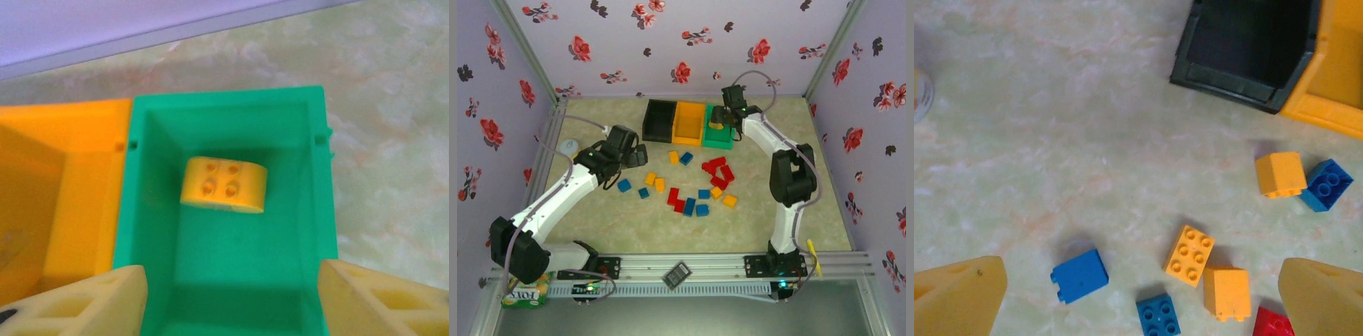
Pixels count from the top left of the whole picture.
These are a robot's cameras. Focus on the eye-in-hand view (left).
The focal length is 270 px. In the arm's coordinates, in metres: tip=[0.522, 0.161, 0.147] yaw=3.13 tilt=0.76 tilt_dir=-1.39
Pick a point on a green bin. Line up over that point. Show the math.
Green bin: at (225, 98)
Spot straight below the gripper: (261, 264)
Offset right in the picture ≈ -0.010 m
Offset up in the picture ≈ 0.100 m
Picture right, in the arm's axes = (cos(yaw), sin(yaw)) = (cos(3.13), sin(3.13)) = (-1.000, 0.012)
Picture up, in the arm's axes = (-sin(yaw), cos(yaw)) = (-0.012, -1.000)
Move = offset right × picture right + offset up × picture up = -0.010 × (-1.000, 0.012) + 0.100 × (-0.012, -1.000) = (0.009, -0.100) m
New position = tip + move = (0.522, 0.161) + (0.009, -0.100) = (0.531, 0.061) m
Distance to move = √(0.009² + (-0.100)²) = 0.100 m
Lined up before the move (within 0.02 m)? 0.100 ≥ 0.02, so no
